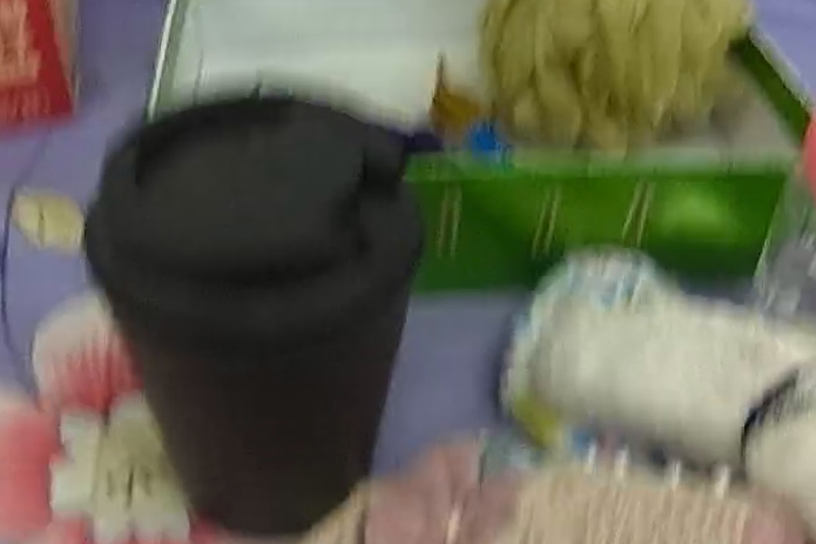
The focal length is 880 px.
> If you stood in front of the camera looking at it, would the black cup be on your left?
no
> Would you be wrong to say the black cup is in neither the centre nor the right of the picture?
no
